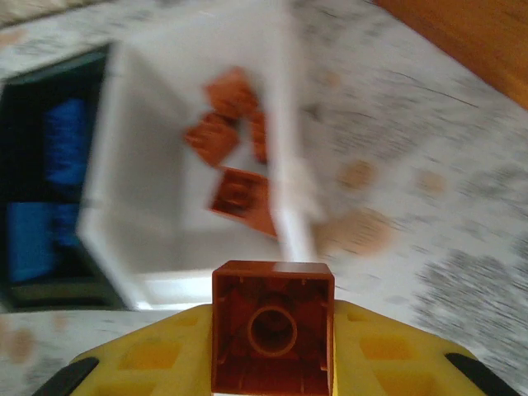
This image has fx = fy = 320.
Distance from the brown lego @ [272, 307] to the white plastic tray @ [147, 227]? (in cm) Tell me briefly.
I get 15.2 centimetres.
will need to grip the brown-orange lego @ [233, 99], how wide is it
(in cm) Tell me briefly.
Somewhere near 3.1 centimetres.
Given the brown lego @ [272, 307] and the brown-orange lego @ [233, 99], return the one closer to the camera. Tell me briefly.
The brown lego, by the look of it.
